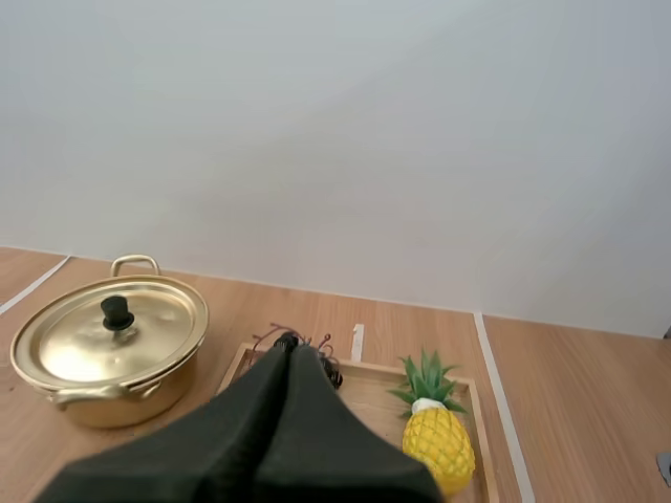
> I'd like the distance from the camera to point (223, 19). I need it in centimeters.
42.3 centimeters.
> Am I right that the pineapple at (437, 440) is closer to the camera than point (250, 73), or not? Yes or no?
Yes.
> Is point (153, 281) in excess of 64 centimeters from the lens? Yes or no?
No.
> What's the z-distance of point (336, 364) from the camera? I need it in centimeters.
44.6 centimeters.
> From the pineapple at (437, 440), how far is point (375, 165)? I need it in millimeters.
305 millimeters.
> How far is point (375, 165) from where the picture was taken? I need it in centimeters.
48.7 centimeters.
